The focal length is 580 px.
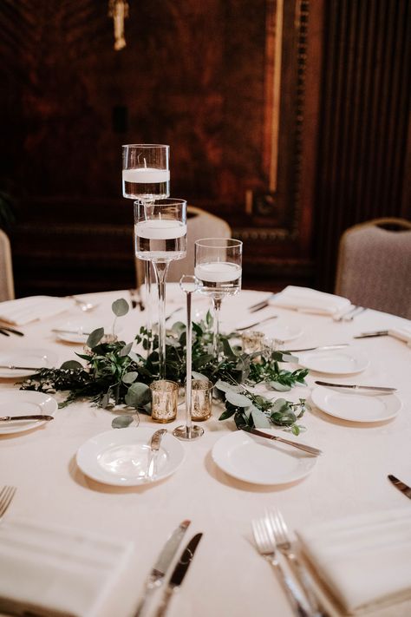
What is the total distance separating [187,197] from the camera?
363 cm

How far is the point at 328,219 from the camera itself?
3.56 m

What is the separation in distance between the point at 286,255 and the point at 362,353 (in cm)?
213

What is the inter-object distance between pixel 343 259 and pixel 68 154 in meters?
1.98

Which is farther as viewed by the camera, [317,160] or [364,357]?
[317,160]

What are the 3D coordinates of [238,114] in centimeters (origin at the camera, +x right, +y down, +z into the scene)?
(20, -116, 347)

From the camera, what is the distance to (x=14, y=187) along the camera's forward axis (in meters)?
3.70

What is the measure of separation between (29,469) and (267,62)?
9.74 ft

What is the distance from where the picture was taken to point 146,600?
74cm

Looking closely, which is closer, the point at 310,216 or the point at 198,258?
the point at 198,258

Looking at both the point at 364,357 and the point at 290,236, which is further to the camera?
the point at 290,236

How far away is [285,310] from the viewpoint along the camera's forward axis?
79.0 inches

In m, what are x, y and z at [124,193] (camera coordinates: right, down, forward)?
(-0.20, -0.29, 1.46)

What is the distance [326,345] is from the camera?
1.68 metres

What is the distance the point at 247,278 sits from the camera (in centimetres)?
376

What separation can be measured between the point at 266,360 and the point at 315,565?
718 millimetres

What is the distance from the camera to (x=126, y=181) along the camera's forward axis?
1425 millimetres

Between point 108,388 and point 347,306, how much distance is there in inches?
38.9

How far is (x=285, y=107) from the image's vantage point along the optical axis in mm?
3449

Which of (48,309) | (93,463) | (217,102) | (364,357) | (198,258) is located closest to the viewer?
(93,463)

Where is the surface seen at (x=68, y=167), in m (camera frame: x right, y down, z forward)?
(-0.85, -0.88, 3.63)

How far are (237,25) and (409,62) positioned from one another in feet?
3.30

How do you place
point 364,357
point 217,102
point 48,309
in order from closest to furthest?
1. point 364,357
2. point 48,309
3. point 217,102
